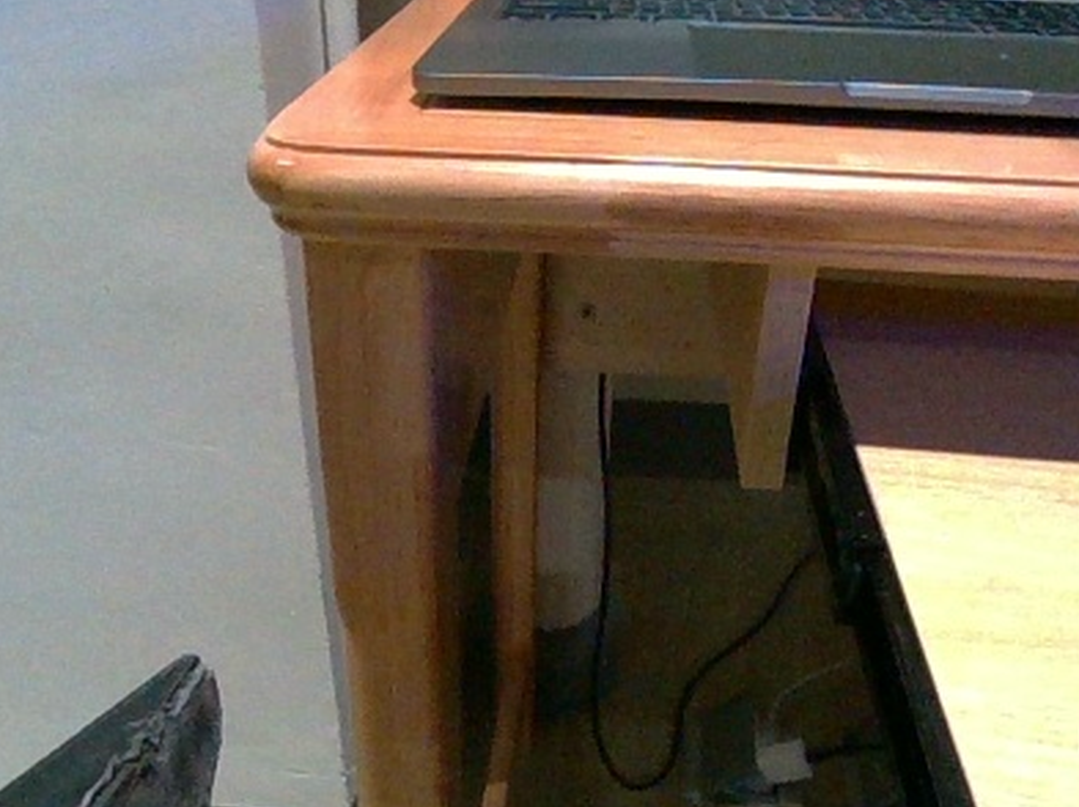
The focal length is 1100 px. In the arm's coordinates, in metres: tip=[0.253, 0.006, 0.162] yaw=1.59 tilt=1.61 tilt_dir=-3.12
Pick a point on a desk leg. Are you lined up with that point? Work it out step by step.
Desk leg: at (396, 712)
Going straight down, the gripper lands: below the picture
Error right in the picture: about -0.061 m
Error up in the picture: about 0.247 m
Picture right, in the arm's axes = (cos(yaw), sin(yaw)) = (cos(1.59), sin(1.59)) = (-0.019, 1.000)
Picture up, in the arm's axes = (-sin(yaw), cos(yaw)) = (-1.000, -0.019)
Move = error right * picture right + error up * picture up = -0.061 * (-0.019, 1.000) + 0.247 * (-1.000, -0.019) = (-0.246, -0.066) m
New position = tip + move = (0.253, 0.006) + (-0.246, -0.066) = (0.007, -0.060) m
Distance to move = sqrt((-0.246)^2 + (-0.066)^2) = 0.255 m
Lined up (within 0.02 m)? 0.255 >= 0.02, so no
